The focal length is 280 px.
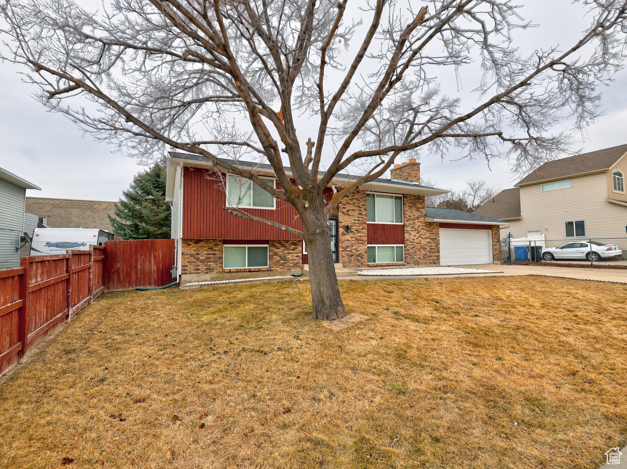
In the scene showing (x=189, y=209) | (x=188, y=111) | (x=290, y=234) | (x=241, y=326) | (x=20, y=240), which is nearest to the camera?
(x=241, y=326)

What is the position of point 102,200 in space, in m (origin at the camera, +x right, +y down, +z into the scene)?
(-18.85, -3.04, 24.83)

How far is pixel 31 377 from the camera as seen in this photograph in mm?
3369

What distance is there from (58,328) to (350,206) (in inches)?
428

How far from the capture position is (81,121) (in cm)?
516

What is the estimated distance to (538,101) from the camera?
5801 mm

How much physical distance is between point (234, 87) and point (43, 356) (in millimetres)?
5635

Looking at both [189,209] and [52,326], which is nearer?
[52,326]

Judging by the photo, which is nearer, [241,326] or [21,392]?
[21,392]

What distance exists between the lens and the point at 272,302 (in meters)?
7.09

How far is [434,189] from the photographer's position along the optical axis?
14.4m

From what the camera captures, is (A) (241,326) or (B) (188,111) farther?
(B) (188,111)

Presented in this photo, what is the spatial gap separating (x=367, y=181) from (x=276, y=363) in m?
3.96

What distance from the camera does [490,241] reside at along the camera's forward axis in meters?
17.8

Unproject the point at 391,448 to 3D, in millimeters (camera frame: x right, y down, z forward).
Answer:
(637, 1753, 2285)

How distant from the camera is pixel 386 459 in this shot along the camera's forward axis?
216 cm

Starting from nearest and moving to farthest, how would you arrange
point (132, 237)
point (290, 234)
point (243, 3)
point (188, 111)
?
point (243, 3)
point (188, 111)
point (290, 234)
point (132, 237)

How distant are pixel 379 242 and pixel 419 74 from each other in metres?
9.17

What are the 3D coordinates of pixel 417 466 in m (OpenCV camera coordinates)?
(0.78, 1.74, 2.09)

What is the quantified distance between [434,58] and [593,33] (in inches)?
102

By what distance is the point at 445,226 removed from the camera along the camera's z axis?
53.5ft

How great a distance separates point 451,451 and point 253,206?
9.91 meters

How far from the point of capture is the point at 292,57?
5.94 m
